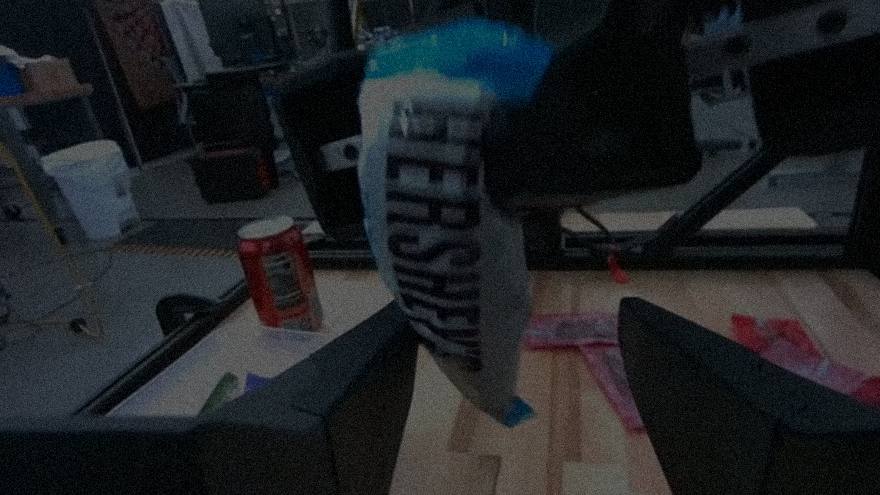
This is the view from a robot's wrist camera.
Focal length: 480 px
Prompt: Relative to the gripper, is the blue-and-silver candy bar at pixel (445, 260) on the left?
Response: yes

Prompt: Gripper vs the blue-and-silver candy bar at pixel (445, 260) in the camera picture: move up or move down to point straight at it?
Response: up

